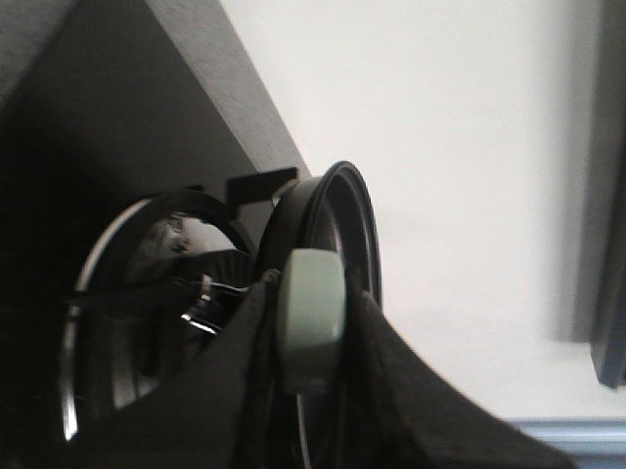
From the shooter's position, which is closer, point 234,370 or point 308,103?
point 234,370

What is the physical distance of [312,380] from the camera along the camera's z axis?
104mm

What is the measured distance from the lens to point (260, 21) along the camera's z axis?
402mm

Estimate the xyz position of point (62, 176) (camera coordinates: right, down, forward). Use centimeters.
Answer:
(-10.8, -1.6, 20.7)

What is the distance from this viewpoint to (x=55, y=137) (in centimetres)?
20.7

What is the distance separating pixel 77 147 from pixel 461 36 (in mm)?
309

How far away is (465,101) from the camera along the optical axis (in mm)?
443

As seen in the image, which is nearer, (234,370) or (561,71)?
(234,370)

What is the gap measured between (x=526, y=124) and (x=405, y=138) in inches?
4.44

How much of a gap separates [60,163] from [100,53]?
0.232 feet

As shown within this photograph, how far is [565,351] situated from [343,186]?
0.731 m

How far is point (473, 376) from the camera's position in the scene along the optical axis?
0.945 meters

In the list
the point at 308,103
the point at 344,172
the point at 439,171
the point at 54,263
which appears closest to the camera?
the point at 54,263

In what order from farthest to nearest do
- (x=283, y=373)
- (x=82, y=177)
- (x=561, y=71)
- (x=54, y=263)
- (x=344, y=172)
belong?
(x=561, y=71), (x=344, y=172), (x=82, y=177), (x=54, y=263), (x=283, y=373)

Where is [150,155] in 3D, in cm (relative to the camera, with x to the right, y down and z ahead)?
(-9.1, -3.2, 26.8)

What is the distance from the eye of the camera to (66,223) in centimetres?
20.4

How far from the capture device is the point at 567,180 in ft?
1.667

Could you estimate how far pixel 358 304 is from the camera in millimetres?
109

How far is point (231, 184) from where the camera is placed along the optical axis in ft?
1.029

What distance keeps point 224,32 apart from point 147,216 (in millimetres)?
214

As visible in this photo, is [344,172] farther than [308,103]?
No

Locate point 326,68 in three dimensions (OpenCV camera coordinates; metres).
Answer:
(0.011, -0.130, 0.433)

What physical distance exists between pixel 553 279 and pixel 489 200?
0.200 meters
